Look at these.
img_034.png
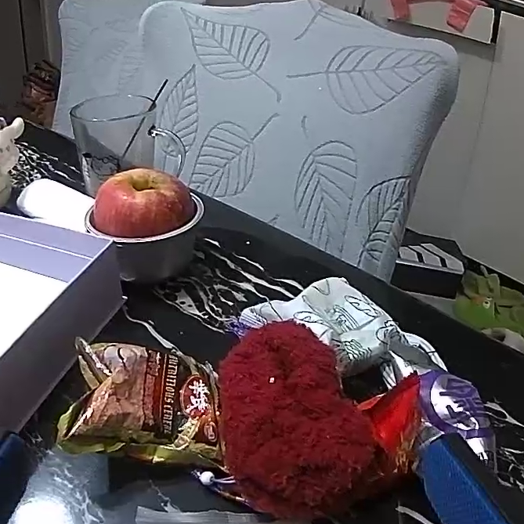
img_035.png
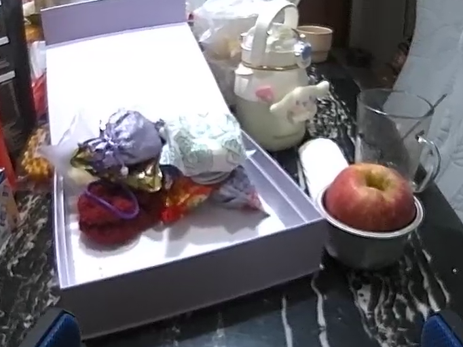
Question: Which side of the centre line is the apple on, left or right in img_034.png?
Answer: left

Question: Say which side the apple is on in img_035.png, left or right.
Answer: right

